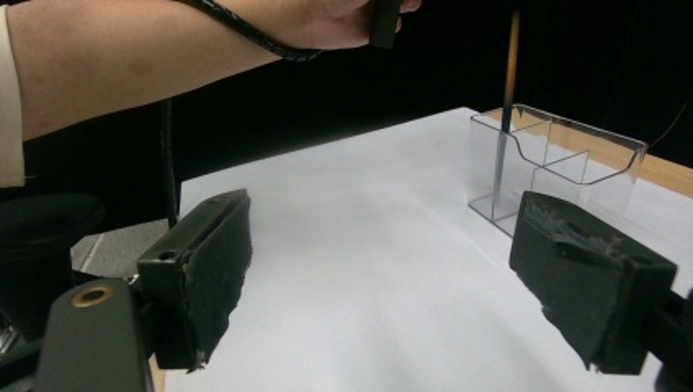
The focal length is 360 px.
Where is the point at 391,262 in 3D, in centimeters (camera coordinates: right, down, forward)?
(4.3, 6.2, 33.2)

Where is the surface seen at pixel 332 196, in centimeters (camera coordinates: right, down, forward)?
(-1.6, 0.2, 44.5)

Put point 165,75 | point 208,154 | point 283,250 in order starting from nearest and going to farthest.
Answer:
1. point 165,75
2. point 283,250
3. point 208,154

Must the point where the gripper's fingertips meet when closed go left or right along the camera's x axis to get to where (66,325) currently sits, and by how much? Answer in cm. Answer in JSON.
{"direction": "left", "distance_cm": 5.3}

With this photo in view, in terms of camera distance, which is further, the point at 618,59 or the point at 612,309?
the point at 618,59

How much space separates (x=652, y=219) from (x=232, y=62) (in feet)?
1.336

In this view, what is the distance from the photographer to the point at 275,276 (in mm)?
337

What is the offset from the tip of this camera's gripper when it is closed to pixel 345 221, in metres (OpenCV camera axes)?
(-0.009, 0.022, 0.285)

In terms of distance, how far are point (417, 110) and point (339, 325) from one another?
3.817ft

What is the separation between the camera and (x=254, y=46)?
0.299m

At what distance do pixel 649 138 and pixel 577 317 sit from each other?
1.497m

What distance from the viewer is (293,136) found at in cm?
116.7

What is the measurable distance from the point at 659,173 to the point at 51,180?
4.400 ft

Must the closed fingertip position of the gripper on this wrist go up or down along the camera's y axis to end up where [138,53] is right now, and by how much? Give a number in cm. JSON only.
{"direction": "up", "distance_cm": 11.5}

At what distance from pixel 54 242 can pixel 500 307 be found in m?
0.416

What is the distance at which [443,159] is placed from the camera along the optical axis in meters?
0.489

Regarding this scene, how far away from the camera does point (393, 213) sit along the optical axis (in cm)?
39.7

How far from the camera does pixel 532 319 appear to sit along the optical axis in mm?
259

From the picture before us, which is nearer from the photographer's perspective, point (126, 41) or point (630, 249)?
point (630, 249)

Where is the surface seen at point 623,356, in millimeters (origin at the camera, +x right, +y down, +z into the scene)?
(53, 31, 67)

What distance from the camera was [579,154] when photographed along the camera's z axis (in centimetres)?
29.2

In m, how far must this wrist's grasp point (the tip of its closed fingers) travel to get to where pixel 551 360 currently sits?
0.201

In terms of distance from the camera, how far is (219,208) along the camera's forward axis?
88 millimetres

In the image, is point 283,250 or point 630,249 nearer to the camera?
point 630,249

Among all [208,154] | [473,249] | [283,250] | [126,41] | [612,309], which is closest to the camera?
[612,309]

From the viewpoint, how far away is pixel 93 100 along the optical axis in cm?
27.8

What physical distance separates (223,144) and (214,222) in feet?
3.469
